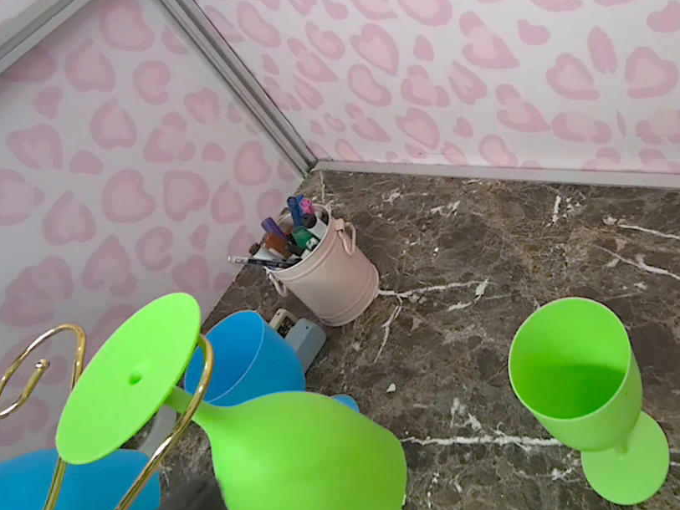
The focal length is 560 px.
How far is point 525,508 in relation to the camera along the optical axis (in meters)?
0.482

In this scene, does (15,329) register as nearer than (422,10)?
No

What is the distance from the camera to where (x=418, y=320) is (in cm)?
67.0

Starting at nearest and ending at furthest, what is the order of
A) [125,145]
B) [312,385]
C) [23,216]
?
[312,385] → [23,216] → [125,145]

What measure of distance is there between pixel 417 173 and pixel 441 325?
0.265 m

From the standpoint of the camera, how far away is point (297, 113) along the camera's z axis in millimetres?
951

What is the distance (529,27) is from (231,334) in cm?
41.9

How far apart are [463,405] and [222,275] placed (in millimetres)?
533

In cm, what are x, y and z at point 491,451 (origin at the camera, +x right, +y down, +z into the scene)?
(14.5, 17.2, 52.9)

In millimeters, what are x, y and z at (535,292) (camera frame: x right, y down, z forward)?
(215, 40, 592)

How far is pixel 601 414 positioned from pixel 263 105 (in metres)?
0.768

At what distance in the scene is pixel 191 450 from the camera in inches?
30.21

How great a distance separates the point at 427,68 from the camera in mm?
694

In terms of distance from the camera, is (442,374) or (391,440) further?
(442,374)

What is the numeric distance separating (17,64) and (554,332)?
70.6 cm

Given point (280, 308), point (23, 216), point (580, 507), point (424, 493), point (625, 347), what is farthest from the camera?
point (23, 216)

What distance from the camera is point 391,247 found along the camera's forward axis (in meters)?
0.769

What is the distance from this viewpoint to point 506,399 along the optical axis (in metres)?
0.547

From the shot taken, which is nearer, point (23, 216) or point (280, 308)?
point (280, 308)

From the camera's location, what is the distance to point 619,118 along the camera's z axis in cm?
57.2

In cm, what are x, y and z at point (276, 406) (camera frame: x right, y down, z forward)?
(-3.0, 7.6, 33.9)

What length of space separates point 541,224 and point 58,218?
61.4 centimetres

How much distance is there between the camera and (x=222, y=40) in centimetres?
90.1
